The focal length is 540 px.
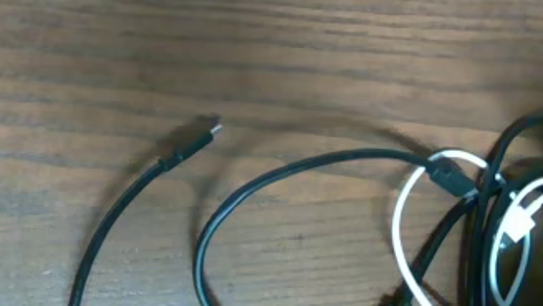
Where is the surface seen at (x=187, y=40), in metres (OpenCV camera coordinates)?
(-0.038, -0.050, 0.246)

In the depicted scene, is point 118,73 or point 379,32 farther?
point 379,32

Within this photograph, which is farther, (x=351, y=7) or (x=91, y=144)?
(x=351, y=7)

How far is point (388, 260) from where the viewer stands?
0.834ft

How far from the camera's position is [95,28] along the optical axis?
23.7 cm

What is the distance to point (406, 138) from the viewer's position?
0.265 m

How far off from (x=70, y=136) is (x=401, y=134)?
0.153 meters

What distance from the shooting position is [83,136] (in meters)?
0.229

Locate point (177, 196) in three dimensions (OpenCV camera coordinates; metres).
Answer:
(-0.041, 0.019, 0.235)

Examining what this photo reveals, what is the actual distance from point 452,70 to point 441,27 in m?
0.023

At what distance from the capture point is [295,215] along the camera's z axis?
247mm

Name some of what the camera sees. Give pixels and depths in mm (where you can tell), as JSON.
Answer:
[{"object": "small plug", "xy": [192, 143], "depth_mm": 238}, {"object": "thin black cable", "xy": [83, 286]}, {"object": "white cable", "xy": [398, 247]}]

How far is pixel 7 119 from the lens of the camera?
0.223m

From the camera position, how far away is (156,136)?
0.237 metres

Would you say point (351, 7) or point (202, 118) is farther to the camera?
point (351, 7)

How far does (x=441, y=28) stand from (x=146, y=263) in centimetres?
18.5

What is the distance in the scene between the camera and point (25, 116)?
0.225m

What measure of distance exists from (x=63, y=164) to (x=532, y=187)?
224 millimetres
